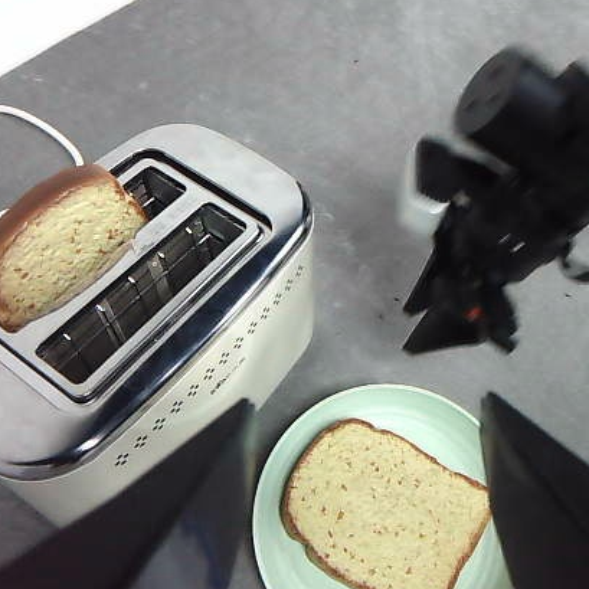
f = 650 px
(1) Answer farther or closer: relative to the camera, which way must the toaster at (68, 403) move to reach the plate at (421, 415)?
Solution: farther
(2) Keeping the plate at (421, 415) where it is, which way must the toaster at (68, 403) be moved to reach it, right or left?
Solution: right
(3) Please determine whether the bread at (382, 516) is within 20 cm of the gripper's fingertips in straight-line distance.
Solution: nope
